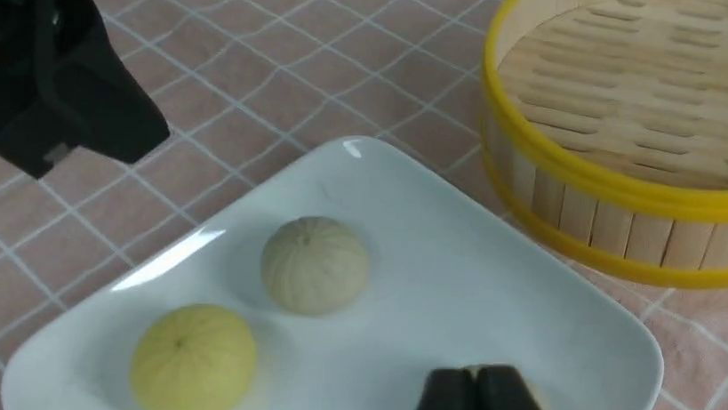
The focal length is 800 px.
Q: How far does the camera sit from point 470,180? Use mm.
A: About 471 mm.
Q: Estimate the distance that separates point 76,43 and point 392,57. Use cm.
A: Roughly 32.1 cm in a straight line.
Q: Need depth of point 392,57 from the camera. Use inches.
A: Estimated at 22.1 in.
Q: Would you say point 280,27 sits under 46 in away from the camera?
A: Yes
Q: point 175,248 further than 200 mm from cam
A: Yes
